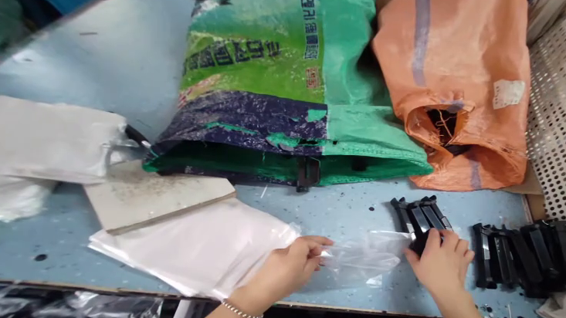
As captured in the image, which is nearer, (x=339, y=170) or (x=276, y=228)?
(x=276, y=228)

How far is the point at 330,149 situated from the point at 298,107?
10.1 cm

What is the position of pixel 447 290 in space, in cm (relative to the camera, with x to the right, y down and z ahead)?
(23.5, 24.8, 26.6)

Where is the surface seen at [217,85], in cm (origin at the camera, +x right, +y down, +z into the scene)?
(-10.5, -16.9, 54.7)

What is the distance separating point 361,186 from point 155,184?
376 millimetres

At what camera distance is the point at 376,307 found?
0.323 m

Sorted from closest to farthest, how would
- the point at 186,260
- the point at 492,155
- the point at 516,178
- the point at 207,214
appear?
the point at 186,260, the point at 207,214, the point at 516,178, the point at 492,155

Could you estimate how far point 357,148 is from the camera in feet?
1.426

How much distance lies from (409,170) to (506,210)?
0.274 meters

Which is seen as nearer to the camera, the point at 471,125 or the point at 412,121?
the point at 412,121

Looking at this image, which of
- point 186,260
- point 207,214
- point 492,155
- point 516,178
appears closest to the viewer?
point 186,260

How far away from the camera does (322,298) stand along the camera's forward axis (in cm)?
34.4

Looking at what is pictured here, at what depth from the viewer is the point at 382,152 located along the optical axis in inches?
17.34

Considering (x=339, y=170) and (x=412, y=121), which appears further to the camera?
(x=339, y=170)

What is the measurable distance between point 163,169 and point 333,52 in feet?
1.484

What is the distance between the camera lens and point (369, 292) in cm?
34.2

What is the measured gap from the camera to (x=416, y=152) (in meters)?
0.452

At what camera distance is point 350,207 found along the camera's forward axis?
46.4cm

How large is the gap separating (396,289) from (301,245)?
0.241 metres

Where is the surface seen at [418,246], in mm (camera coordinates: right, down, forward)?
(245, 206, 376)

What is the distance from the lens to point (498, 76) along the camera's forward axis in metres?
0.549

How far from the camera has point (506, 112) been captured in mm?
528

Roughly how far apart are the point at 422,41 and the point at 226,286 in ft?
2.415
